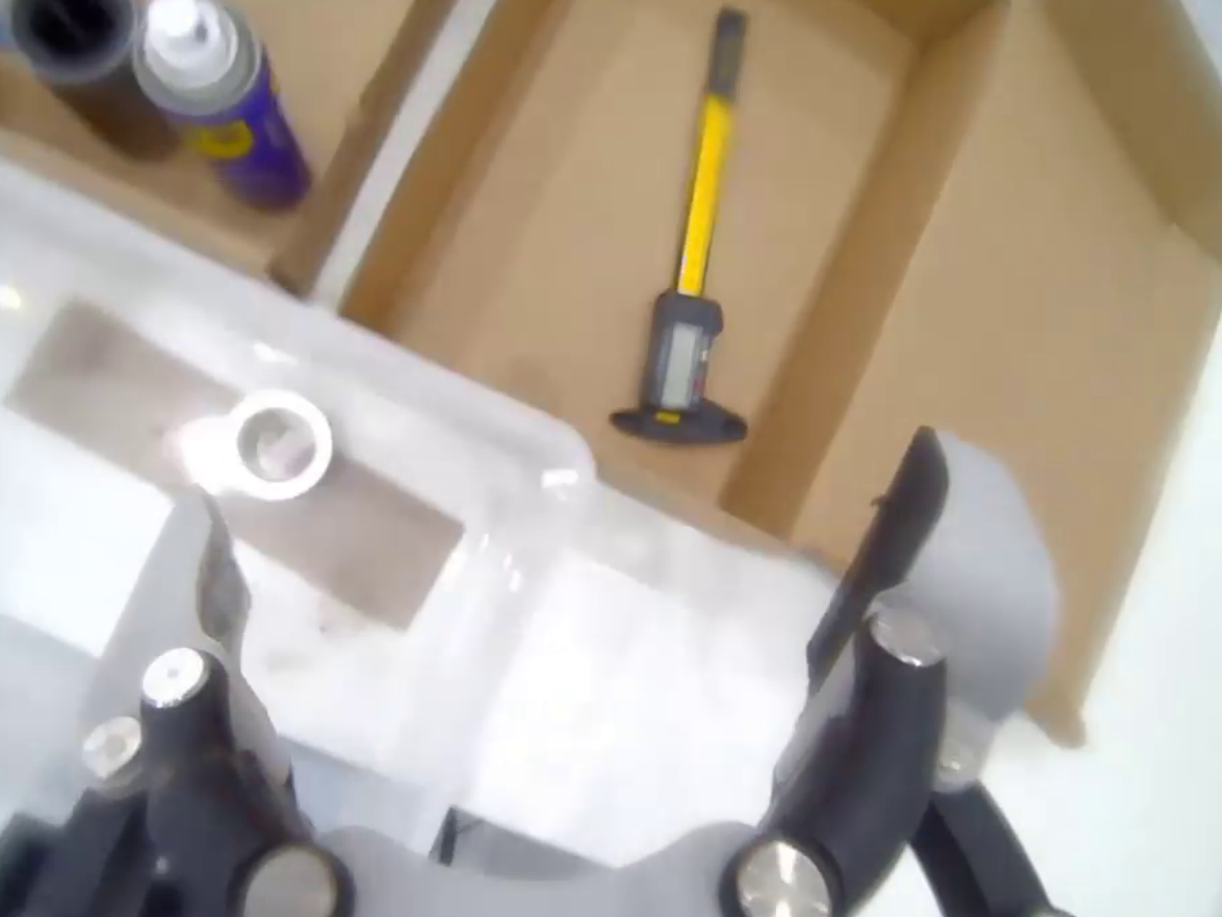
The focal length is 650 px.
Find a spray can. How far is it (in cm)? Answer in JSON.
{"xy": [200, 64], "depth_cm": 21.0}
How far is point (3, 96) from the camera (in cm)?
29.3
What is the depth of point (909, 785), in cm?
6.6
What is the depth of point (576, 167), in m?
0.335
